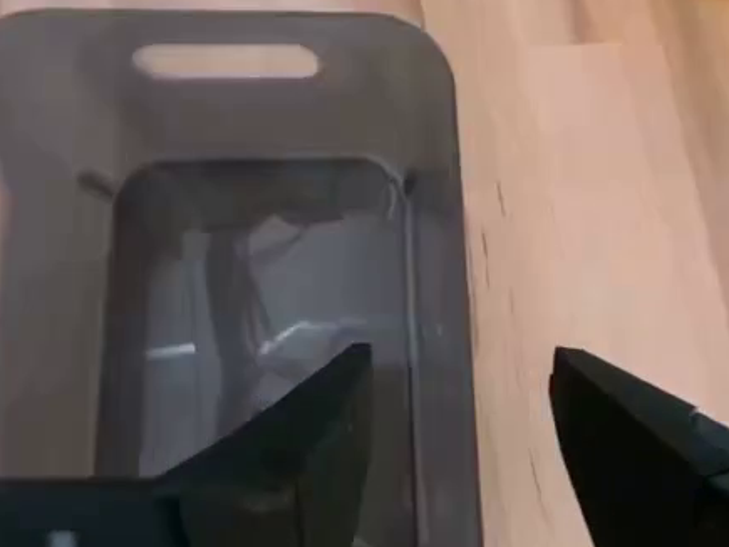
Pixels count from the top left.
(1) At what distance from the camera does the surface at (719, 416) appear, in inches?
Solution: Roughly 8.5in from the viewpoint.
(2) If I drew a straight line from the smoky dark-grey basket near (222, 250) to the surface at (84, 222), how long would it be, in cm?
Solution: I'd say 5.7cm.
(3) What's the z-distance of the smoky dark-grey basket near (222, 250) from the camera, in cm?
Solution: I'd say 23.4cm.
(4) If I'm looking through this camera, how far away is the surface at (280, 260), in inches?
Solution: I'd say 9.2in.
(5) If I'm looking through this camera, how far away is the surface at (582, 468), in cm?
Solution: I'd say 8.7cm.
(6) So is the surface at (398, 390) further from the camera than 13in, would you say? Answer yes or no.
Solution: no
